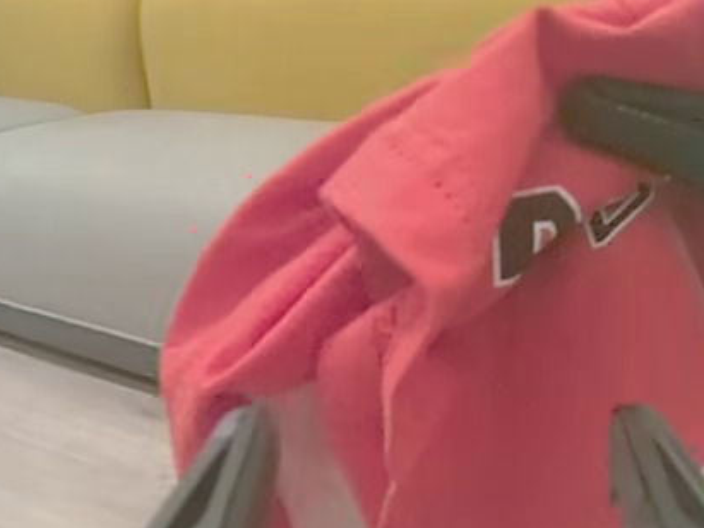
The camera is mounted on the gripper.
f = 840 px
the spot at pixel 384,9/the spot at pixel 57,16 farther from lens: the spot at pixel 57,16
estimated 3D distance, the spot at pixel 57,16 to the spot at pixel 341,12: 0.86 metres
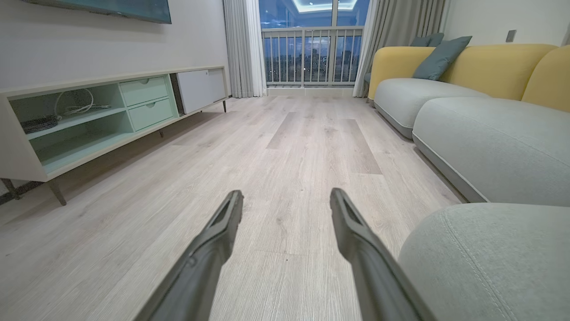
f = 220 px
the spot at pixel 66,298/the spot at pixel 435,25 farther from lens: the spot at pixel 435,25
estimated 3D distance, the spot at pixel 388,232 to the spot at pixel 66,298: 1.05 metres
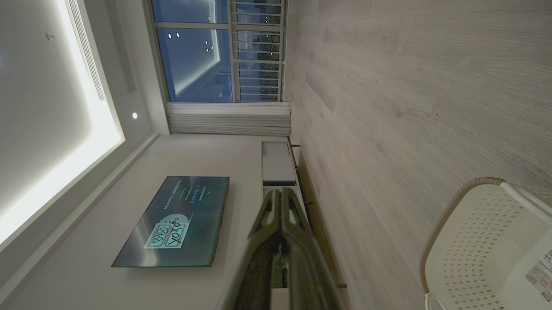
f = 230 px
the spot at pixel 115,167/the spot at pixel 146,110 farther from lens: the spot at pixel 146,110
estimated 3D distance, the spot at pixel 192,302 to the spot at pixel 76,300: 0.76 metres
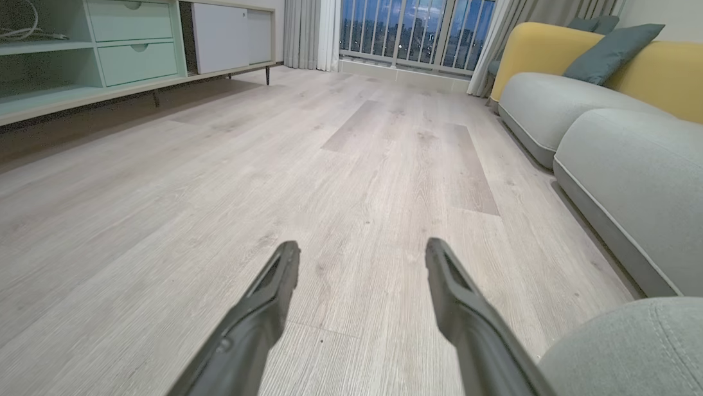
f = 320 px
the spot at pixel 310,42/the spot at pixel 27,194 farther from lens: the spot at pixel 310,42
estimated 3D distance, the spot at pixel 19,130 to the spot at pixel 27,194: 0.63 metres
